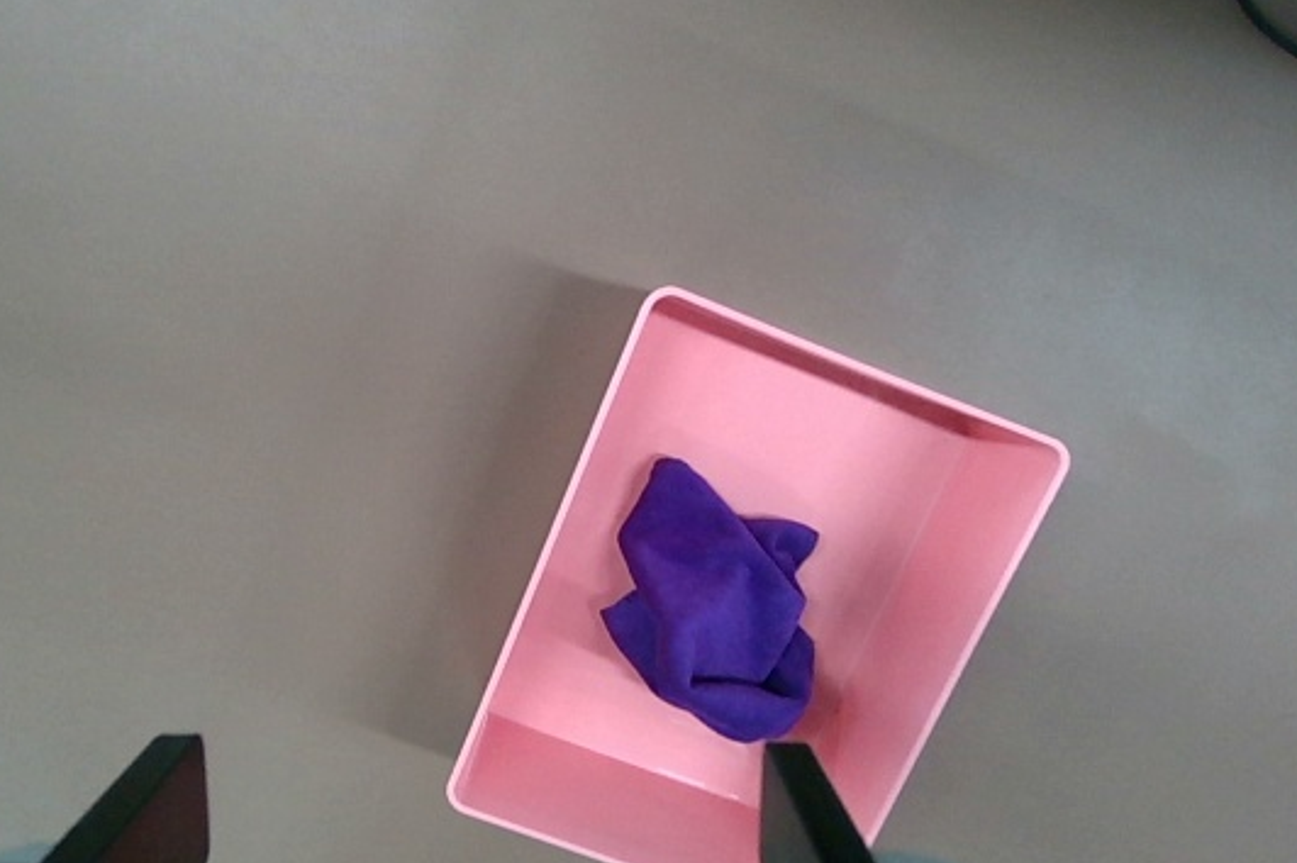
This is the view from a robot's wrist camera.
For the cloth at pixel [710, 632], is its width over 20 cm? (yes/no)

no

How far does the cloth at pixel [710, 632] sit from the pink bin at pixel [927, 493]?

around 16.6 cm

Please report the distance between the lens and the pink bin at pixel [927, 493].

around 59.8 cm

